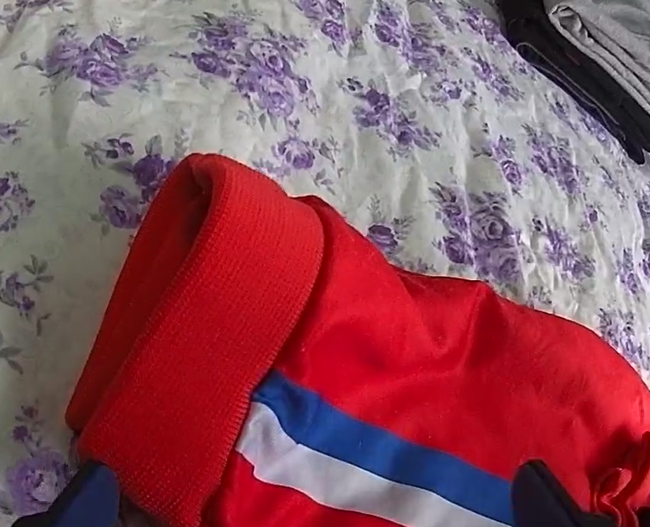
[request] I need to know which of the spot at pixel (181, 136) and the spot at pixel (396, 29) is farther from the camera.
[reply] the spot at pixel (396, 29)
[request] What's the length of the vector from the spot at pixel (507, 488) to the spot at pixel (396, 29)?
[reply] 30.4 centimetres
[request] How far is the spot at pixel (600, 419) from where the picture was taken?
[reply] 24.1 centimetres
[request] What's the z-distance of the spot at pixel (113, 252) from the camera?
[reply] 14.9 centimetres
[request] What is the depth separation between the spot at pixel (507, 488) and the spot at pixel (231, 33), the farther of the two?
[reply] 3.6 centimetres
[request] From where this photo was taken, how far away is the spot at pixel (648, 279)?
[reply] 38.9 centimetres
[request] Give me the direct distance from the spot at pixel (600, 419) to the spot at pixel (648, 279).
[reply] 22.3 centimetres
